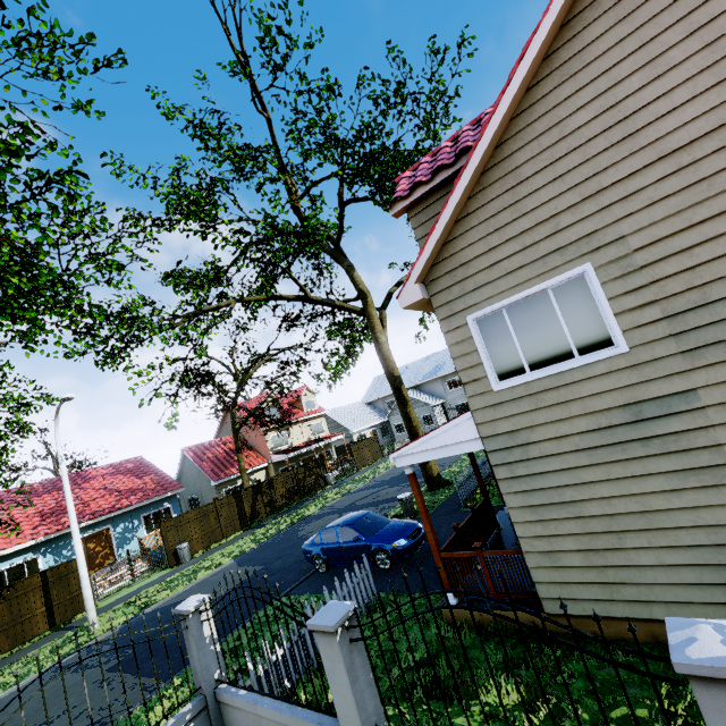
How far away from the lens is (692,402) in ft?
15.7

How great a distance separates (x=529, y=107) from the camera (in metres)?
5.68

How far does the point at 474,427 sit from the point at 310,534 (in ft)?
46.5

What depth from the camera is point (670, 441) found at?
495cm

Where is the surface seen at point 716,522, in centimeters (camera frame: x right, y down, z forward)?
(461, 208, 473)

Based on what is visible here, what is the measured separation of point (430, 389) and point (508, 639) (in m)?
38.5

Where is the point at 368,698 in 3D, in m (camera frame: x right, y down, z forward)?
(0.06, 3.70, 4.01)

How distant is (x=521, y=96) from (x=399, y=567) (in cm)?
1142

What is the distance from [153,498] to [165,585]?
8594mm

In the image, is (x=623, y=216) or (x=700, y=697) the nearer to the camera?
(x=700, y=697)

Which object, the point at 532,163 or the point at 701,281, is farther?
the point at 532,163

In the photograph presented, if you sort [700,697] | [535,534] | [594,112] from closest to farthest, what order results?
[700,697] → [594,112] → [535,534]

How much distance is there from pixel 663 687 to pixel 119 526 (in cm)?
2680

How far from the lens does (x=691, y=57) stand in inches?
181

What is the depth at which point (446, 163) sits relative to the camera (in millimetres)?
6719

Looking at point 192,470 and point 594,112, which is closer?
point 594,112

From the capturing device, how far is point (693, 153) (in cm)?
463

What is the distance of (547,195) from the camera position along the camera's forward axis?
561 cm

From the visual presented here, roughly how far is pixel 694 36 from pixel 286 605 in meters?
8.87

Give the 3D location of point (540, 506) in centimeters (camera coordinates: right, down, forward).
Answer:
(292, 236, 598)

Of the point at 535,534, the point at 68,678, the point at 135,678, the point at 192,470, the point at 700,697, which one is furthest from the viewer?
the point at 192,470

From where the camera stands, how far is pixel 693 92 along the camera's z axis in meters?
4.59

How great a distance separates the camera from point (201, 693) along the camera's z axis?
227 inches
